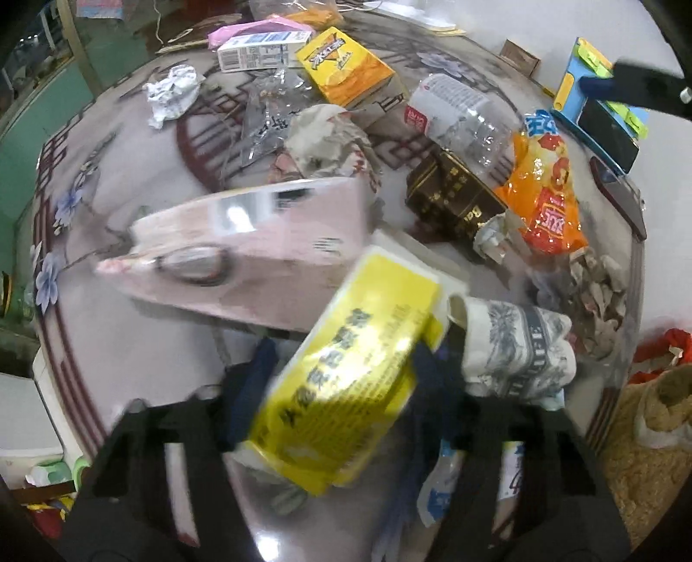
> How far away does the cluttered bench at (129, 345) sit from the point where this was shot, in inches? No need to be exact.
around 5 inches
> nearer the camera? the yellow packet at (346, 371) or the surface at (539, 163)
the yellow packet at (346, 371)
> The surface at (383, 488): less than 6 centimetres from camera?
no
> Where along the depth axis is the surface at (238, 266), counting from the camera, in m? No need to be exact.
around 0.12 metres
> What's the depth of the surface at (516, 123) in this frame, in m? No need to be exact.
around 0.27 metres
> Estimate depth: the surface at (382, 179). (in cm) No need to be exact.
around 20 centimetres
